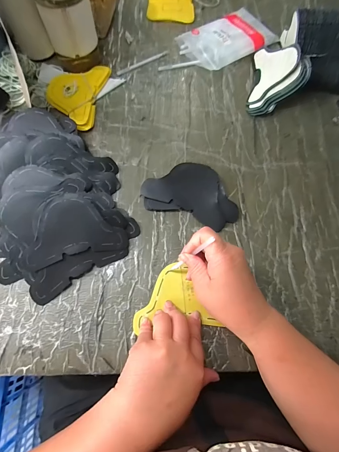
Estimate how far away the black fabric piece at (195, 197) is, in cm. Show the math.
Edges: (141, 184), (238, 215)
Real size ≈ 15.7 cm
Size in the image = √((238 − 141)² + (215 − 184)²) = 102 px
Focal length ≈ 250 px
Distance from the camera = focal length × real size / size in the image = 250 × 15.7 / 102 = 38.5 cm
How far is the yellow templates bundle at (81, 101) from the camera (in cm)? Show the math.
Edges: (85, 72), (85, 132)
Real size ≈ 10.6 cm
Size in the image = 132 − 72 = 60 px
Distance from the camera = focal length × real size / size in the image = 250 × 10.6 / 60 = 44.2 cm
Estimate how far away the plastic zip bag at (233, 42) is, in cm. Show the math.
Edges: (186, 57), (263, 24)
Real size ≈ 16.9 cm
Size in the image = √((263 − 186)² + (57 − 24)²) = 84 px
Distance from the camera = focal length × real size / size in the image = 250 × 16.9 / 84 = 50.3 cm
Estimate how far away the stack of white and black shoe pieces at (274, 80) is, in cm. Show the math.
Edges: (266, 48), (266, 114)
Real size ≈ 12.0 cm
Size in the image = 114 − 48 = 66 px
Distance from the camera = focal length × real size / size in the image = 250 × 12.0 / 66 = 45.5 cm
